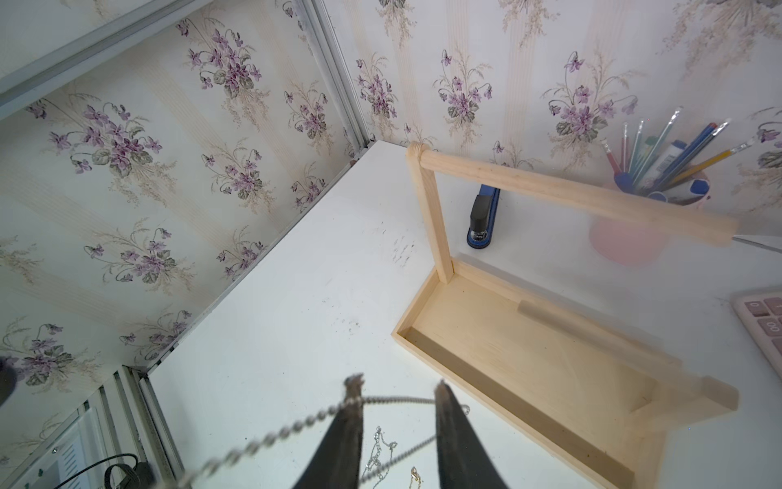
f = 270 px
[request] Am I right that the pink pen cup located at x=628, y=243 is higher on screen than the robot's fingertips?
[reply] Yes.
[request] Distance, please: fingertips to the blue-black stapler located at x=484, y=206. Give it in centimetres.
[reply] I estimate 41 cm.
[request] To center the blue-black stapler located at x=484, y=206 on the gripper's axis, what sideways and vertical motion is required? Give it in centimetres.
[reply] It's 15 cm to the right and 7 cm down.
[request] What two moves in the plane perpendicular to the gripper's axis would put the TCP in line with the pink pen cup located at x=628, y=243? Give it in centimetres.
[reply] In the gripper's own frame, pointing the fingers straight at the pink pen cup located at x=628, y=243 calls for a shift of 32 cm to the right and 8 cm down.
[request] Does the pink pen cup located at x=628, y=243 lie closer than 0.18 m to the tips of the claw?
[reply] No.
